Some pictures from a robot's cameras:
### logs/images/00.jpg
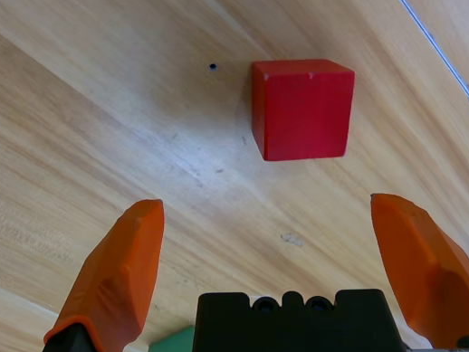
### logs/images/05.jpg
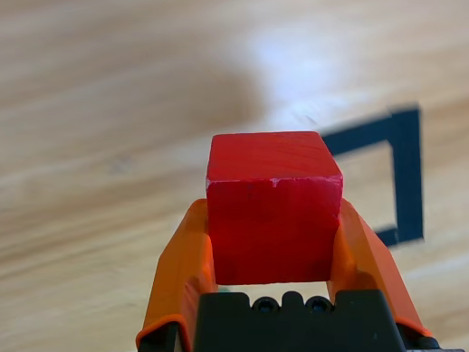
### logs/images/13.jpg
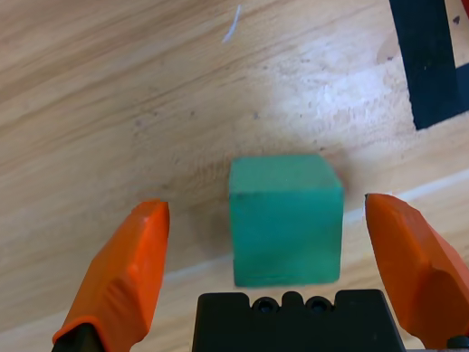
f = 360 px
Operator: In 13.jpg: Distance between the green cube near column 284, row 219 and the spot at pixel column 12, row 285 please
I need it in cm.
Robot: Roughly 15.3 centimeters in a straight line.
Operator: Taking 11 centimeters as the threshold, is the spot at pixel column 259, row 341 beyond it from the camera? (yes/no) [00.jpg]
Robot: no
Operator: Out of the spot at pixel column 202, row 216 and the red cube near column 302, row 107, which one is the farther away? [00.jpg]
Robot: The spot at pixel column 202, row 216, it's more distant.
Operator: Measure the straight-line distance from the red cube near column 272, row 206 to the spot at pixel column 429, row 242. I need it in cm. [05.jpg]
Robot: The distance is about 19.6 centimeters.
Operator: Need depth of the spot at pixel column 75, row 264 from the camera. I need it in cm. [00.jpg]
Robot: Estimated at 22.7 centimeters.
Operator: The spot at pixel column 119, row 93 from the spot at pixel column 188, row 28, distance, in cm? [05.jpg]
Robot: My estimate is 5.0 centimeters.
